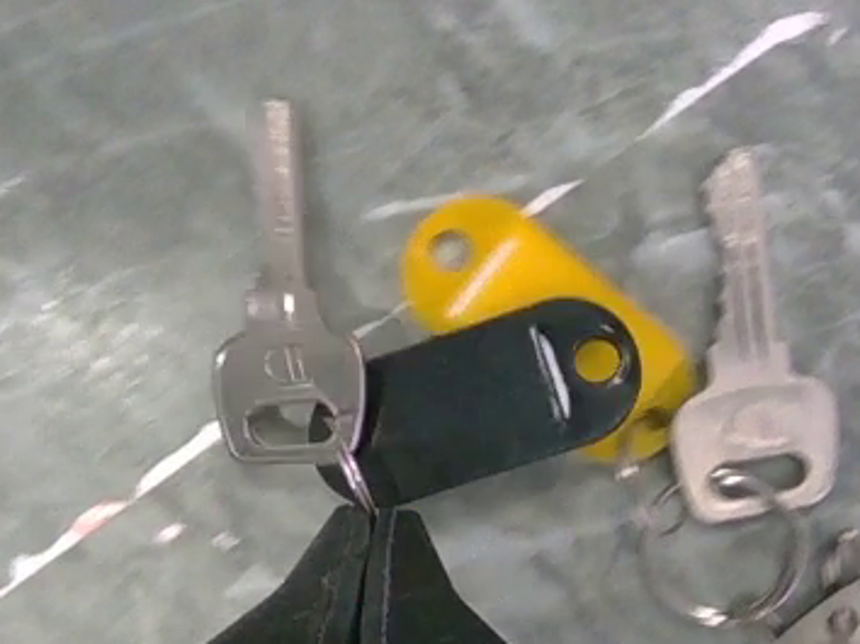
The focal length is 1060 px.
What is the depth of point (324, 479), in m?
0.16
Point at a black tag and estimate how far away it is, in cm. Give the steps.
Position in the image: (482, 402)
Endpoints: (360, 441), (635, 350)
Size in the image = √((635 - 360)² + (441 - 350)²) = 290 px
True size ≈ 4.1 cm
Depth = focal length × true size / size in the image = 1060 × 4.1 / 290 = 15.0 cm
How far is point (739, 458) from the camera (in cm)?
15.7
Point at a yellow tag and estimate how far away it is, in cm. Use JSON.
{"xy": [489, 263], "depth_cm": 15.4}
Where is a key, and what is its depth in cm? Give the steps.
Position in the image: (754, 426)
Endpoints: (755, 173), (755, 513)
Size in the image = 513 - 173 = 340 px
True size ≈ 5.0 cm
Depth = focal length × true size / size in the image = 1060 × 5.0 / 340 = 15.6 cm
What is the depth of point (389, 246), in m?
0.16
